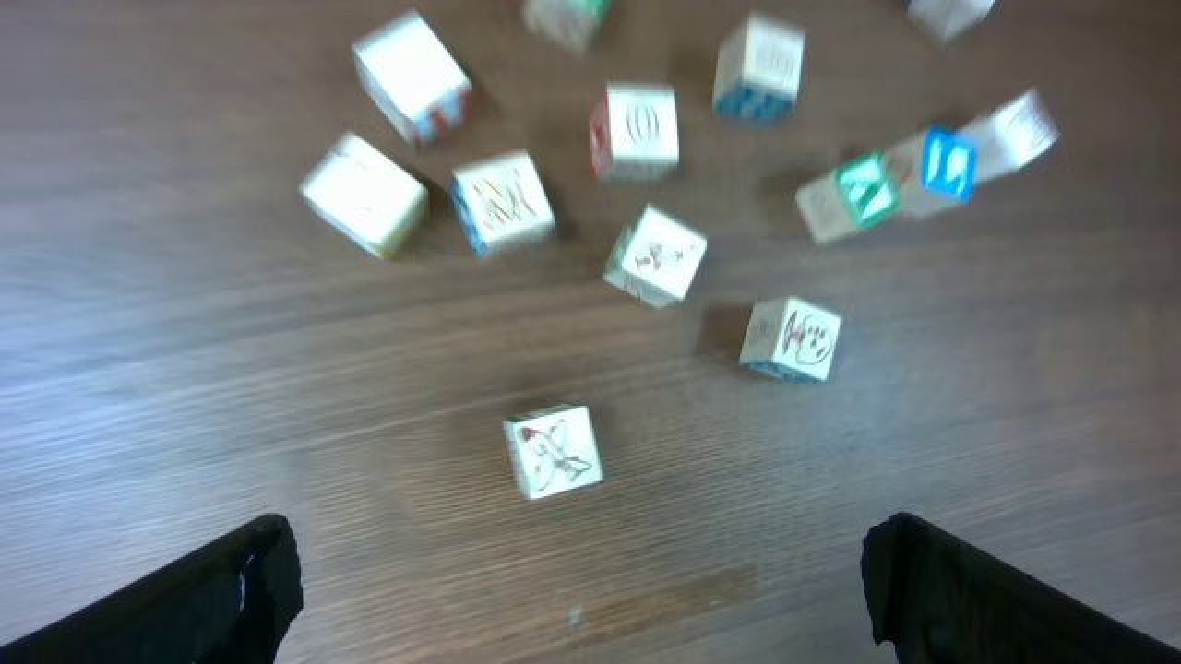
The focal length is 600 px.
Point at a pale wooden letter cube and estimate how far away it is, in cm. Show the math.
Location: (550, 434)
Endpoints: (543, 409), (563, 492)
Apparent span = sqrt((563 - 543)^2 + (492 - 409)^2) = 85 px
Physical span: about 3.3 cm
Depth = focal length * physical span / apparent span = 600 * 3.3 / 85 = 23.3 cm
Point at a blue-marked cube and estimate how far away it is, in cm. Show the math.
Location: (761, 58)
Endpoints: (718, 62), (800, 76)
Apparent span = sqrt((800 - 718)^2 + (76 - 62)^2) = 83 px
Physical span: about 3.8 cm
Depth = focal length * physical span / apparent span = 600 * 3.8 / 83 = 27.5 cm
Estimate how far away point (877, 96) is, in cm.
31.4
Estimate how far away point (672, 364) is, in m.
0.274
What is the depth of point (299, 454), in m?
0.233
